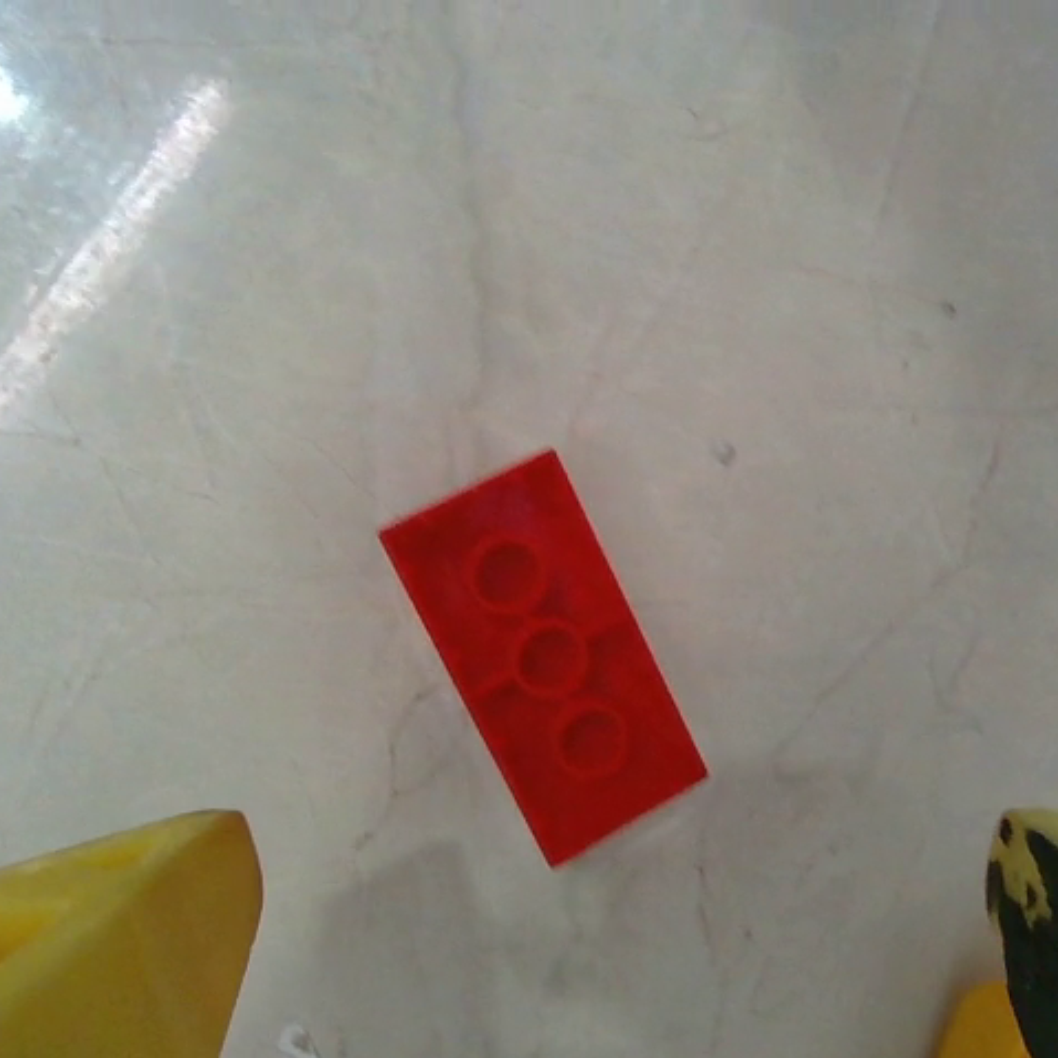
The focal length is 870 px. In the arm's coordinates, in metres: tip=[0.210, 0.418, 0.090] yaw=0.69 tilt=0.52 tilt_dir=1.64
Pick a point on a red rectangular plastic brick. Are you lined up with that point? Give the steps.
Red rectangular plastic brick: pixel (544, 654)
Spot straight below the gripper: (521, 735)
Offset right in the image ≈ 0.004 m
Offset up in the image ≈ 0.014 m
Image right, in the arm's axes = (cos(yaw), sin(yaw)) = (cos(0.69), sin(0.69)) = (0.771, 0.637)
Image up, in the arm's axes = (-sin(yaw), cos(yaw)) = (-0.637, 0.771)
Move = offset right * image right + offset up * image up = 0.004 * (0.771, 0.637) + 0.014 * (-0.637, 0.771) = (-0.006, 0.013) m
Goal = tip + move = (0.210, 0.418) + (-0.006, 0.013) = (0.204, 0.431) m
Length of the move = sqrt((-0.006)^2 + 0.013^2) = 0.014 m
Lined up (within 0.02 m)? 0.014 < 0.02, so yes
